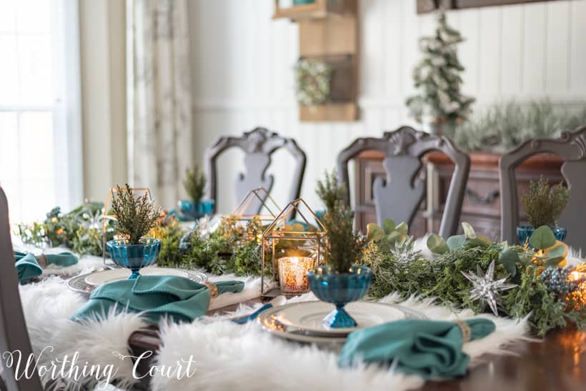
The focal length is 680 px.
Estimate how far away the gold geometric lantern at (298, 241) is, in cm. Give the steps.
Edges: (296, 198), (296, 294)
Real span ≈ 21.5 cm
Span in pixels = 294 - 198 = 96 px
Depth = focal length * real span / span in pixels = 680 * 21.5 / 96 = 152.3 cm
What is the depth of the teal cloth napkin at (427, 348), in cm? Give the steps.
Edges: (347, 337), (490, 334)
Real span ≈ 20.6 cm
Span in pixels = sqrt((490 - 347)^2 + (337 - 334)^2) = 143 px
Depth = focal length * real span / span in pixels = 680 * 20.6 / 143 = 98.0 cm
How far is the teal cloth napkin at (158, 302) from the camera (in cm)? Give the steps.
Edges: (92, 291), (242, 291)
Real span ≈ 27.8 cm
Span in pixels = 242 - 92 = 150 px
Depth = focal length * real span / span in pixels = 680 * 27.8 / 150 = 126.0 cm
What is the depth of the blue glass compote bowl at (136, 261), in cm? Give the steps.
Edges: (106, 249), (160, 249)
Real span ≈ 10.5 cm
Span in pixels = 160 - 106 = 54 px
Depth = focal length * real span / span in pixels = 680 * 10.5 / 54 = 132.2 cm
